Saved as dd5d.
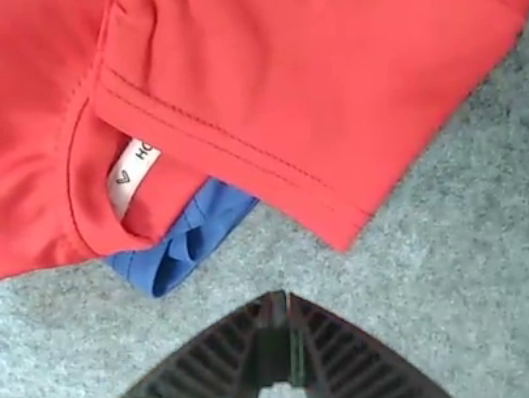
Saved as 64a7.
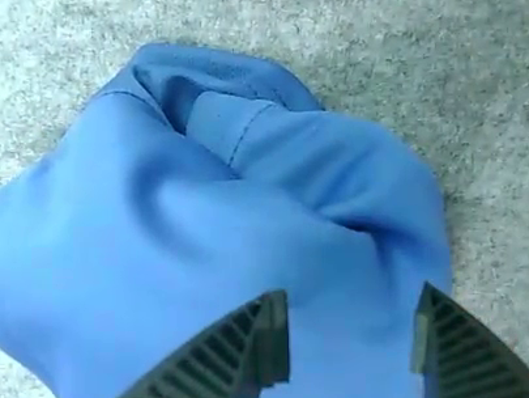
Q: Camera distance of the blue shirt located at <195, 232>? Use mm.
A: 139 millimetres
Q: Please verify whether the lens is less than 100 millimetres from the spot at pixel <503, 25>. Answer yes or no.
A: no
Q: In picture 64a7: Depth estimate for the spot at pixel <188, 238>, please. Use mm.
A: 139 millimetres
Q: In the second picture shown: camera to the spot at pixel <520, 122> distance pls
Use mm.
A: 187 millimetres
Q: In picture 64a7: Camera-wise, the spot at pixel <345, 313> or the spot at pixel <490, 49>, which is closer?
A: the spot at pixel <345, 313>
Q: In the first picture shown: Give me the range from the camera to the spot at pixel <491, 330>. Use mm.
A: 213 millimetres
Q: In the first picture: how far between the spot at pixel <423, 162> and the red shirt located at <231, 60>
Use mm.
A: 79 millimetres
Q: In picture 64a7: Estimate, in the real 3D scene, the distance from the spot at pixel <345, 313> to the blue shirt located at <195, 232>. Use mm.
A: 42 millimetres
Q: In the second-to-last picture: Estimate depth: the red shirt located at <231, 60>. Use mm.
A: 181 millimetres
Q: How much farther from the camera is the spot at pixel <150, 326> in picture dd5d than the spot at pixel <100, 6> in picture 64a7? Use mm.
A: 39 millimetres
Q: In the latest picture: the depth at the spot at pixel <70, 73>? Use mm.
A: 204 millimetres
